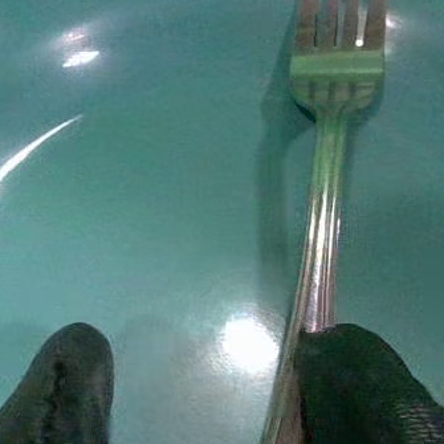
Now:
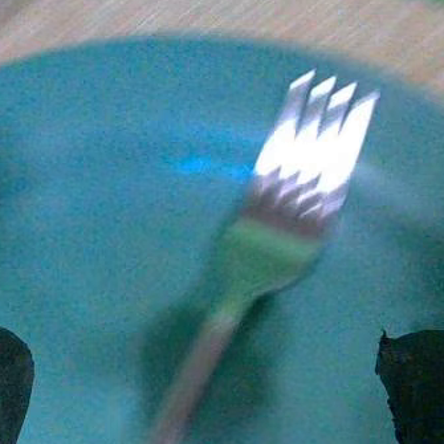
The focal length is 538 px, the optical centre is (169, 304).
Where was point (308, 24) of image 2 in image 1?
out of view
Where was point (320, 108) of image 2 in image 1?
out of view
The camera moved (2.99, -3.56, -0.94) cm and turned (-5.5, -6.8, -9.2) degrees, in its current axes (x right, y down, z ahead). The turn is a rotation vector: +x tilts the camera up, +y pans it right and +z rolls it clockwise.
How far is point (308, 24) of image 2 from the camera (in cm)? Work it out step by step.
In image 1: out of view, so can't triangulate
Depth by eye ~ 18.7 cm
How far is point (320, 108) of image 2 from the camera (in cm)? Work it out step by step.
In image 1: out of view, so can't triangulate
Depth by eye ~ 13.6 cm
